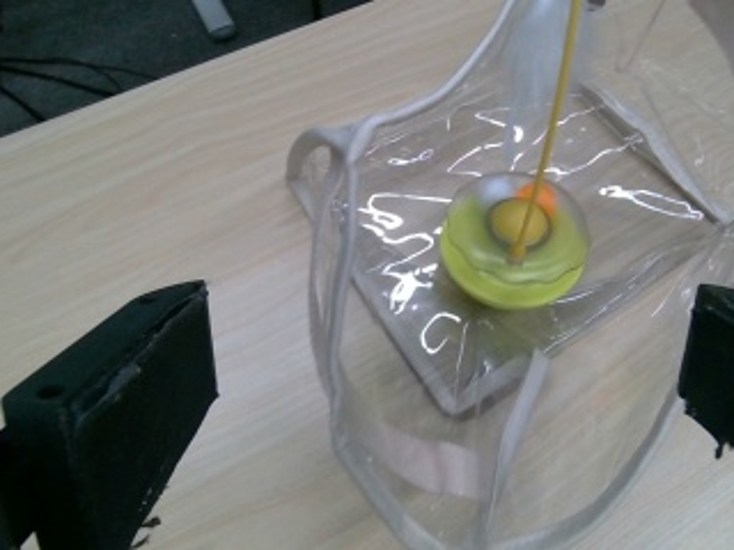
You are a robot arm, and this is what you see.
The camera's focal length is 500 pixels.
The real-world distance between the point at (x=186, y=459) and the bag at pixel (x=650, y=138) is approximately 15 inches.
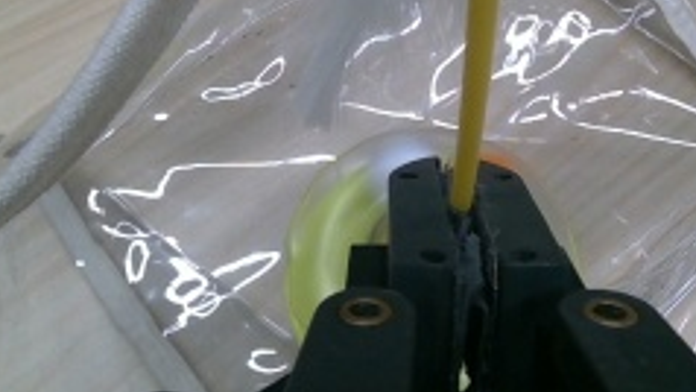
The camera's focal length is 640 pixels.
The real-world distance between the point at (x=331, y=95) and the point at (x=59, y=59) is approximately 5 inches.
